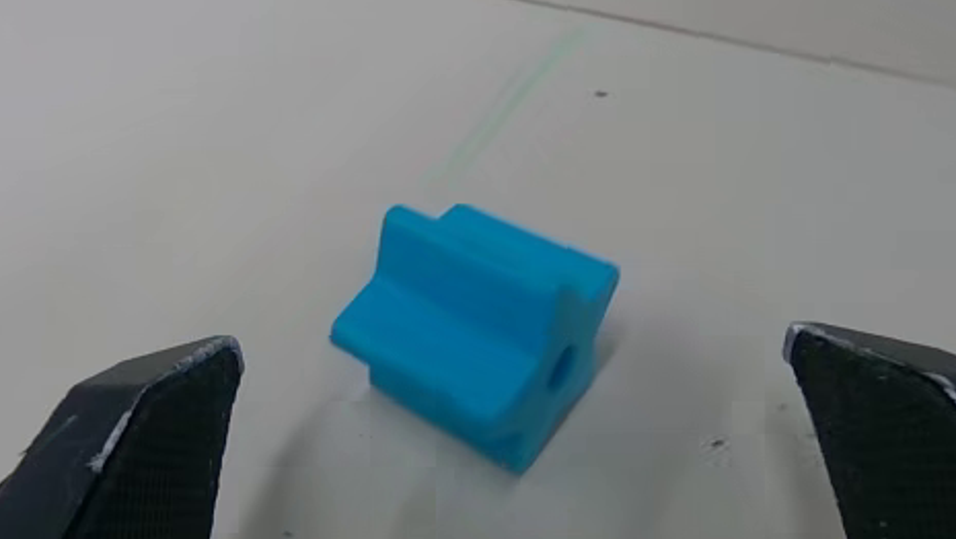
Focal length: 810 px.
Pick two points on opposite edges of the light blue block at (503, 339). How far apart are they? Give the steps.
Physical size ≈ 3.7 cm
Edge pixels: (371, 276), (590, 382)
Apparent size = √((590 - 371)² + (382 - 276)²) = 243 px
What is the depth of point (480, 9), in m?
0.220
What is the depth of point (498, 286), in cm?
10.7
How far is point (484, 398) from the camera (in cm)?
10.4
